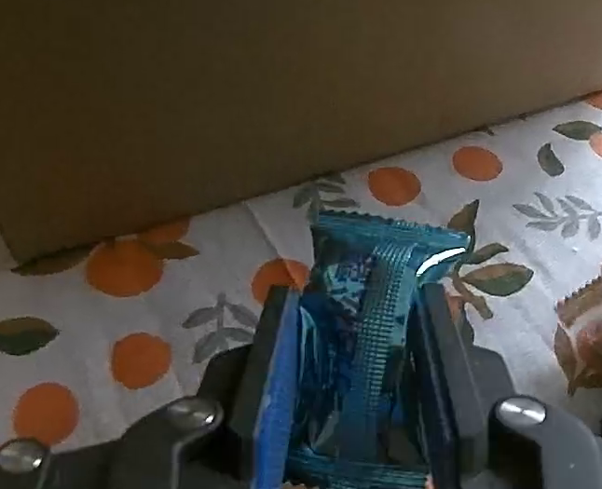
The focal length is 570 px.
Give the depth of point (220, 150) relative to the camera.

18.2 cm

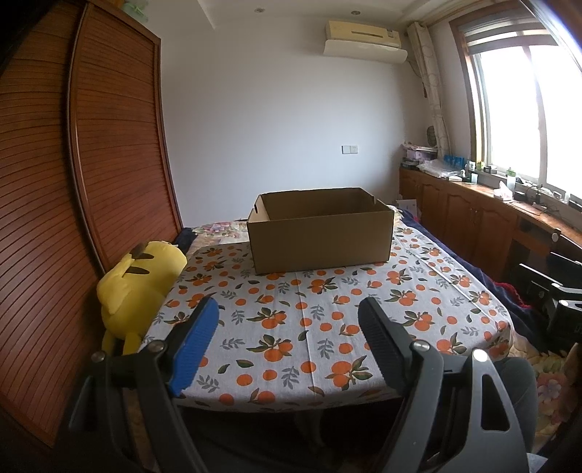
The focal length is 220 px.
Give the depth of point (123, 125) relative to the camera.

68.4 cm

